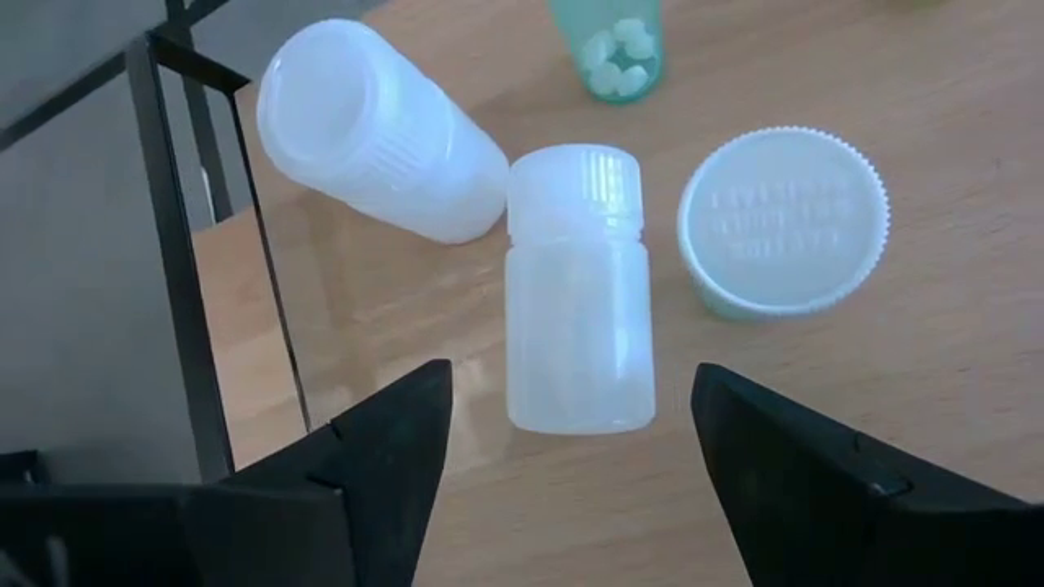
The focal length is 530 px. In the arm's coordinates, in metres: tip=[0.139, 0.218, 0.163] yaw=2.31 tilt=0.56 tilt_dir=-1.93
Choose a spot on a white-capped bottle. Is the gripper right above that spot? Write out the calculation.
White-capped bottle: pixel (581, 382)
Where the gripper would land: (575, 390)
Offset right in the image ≈ 0.002 m
Offset up in the image ≈ 0.002 m
Image right, in the arm's axes = (cos(yaw), sin(yaw)) = (cos(2.31), sin(2.31)) = (-0.674, 0.739)
Image up, in the arm's axes = (-sin(yaw), cos(yaw)) = (-0.739, -0.674)
Move = offset right × image right + offset up × image up = 0.002 × (-0.674, 0.739) + 0.002 × (-0.739, -0.674) = (-0.003, 0.000) m
Target = tip + move = (0.139, 0.218) + (-0.003, 0.000) = (0.136, 0.218) m
Distance to move = √((-0.003)² + 0.000²) = 0.003 m
Lined up (within 0.02 m)? 0.003 < 0.02, so yes
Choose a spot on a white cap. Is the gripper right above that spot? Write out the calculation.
White cap: pixel (785, 201)
Where the gripper would land: (575, 390)
Offset right in the image ≈ 0.036 m
Offset up in the image ≈ 0.026 m
Image right, in the arm's axes = (cos(yaw), sin(yaw)) = (cos(2.31), sin(2.31)) = (-0.674, 0.739)
Image up, in the arm's axes = (-sin(yaw), cos(yaw)) = (-0.739, -0.674)
Move = offset right × image right + offset up × image up = 0.036 × (-0.674, 0.739) + 0.026 × (-0.739, -0.674) = (-0.043, 0.009) m
Target = tip + move = (0.139, 0.218) + (-0.043, 0.009) = (0.096, 0.227) m
Distance to move = √((-0.043)² + 0.009²) = 0.044 m
Lined up (within 0.02 m)? 0.044 ≥ 0.02, so no
